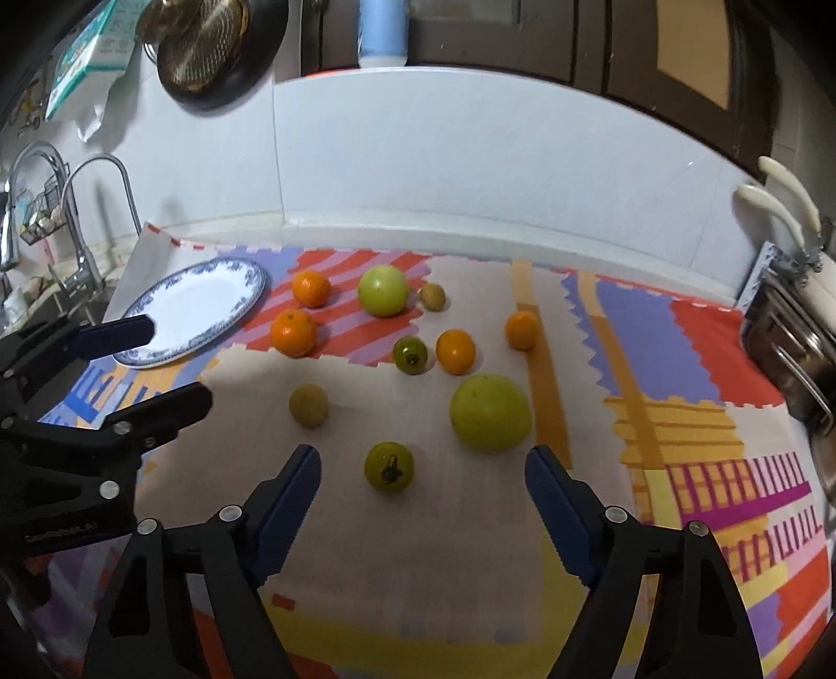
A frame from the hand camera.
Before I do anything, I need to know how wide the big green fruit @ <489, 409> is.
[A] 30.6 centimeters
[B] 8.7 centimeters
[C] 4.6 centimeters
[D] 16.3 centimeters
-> C
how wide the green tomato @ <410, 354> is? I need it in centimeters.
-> 2.7 centimeters
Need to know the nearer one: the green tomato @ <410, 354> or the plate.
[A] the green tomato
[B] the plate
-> A
